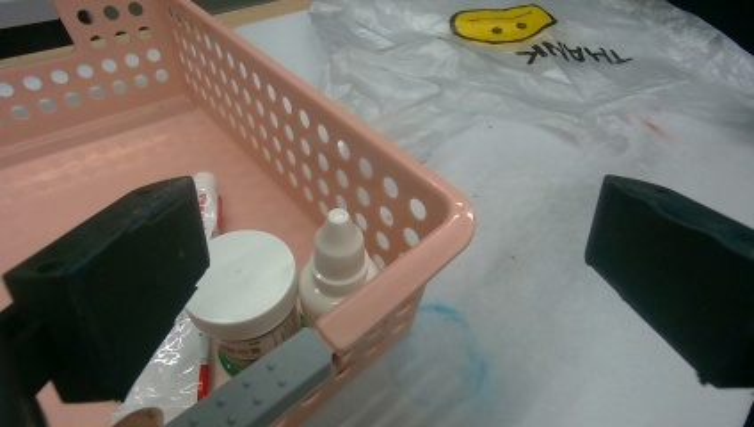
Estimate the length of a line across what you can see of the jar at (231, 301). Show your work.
Real span: about 3.8 cm
Endpoints: (196, 326), (294, 259)
Span in the image = sqrt((294 - 196)^2 + (326 - 259)^2) = 119 px
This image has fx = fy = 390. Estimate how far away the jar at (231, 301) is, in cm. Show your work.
Depth = focal length * real span / span in the image = 390 * 3.8 / 119 = 12.5 cm
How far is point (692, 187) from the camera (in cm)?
26.3
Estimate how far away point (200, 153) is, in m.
0.261
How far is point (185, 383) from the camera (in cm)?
15.5
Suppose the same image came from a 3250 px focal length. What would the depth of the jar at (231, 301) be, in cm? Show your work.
Depth = focal length * real span / span in the image = 3250 * 3.8 / 119 = 103.8 cm
